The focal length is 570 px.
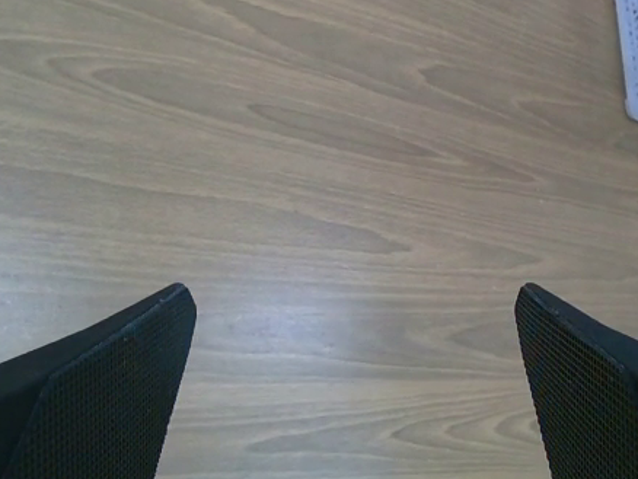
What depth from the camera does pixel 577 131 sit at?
531 mm

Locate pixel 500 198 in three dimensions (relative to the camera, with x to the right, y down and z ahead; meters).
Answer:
(0.152, -0.034, 0.466)

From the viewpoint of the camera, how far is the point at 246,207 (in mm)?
369

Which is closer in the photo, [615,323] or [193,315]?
[193,315]

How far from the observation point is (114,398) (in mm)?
111

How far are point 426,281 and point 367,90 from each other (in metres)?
0.151

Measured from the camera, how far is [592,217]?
513 millimetres

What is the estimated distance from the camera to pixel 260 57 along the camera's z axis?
397mm

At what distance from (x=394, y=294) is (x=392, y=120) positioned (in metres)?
0.135

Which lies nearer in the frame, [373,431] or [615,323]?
[373,431]

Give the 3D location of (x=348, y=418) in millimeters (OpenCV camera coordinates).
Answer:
(20, 115, 367)

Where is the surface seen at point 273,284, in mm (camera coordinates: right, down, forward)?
(-28, 28, 365)

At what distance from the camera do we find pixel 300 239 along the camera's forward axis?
380 millimetres

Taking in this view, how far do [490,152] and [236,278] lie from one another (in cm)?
24.8

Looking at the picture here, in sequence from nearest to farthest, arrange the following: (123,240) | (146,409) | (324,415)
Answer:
(146,409)
(123,240)
(324,415)

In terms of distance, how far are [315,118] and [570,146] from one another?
268 mm

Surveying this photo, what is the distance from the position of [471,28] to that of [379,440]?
1.173 feet

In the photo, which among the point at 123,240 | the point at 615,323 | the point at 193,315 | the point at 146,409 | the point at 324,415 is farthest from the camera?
the point at 615,323

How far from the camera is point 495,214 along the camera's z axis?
46.1cm

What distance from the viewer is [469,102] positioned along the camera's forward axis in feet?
1.559

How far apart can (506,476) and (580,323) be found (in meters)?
0.350

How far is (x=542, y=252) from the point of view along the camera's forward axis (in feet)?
1.554

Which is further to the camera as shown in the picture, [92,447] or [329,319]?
[329,319]
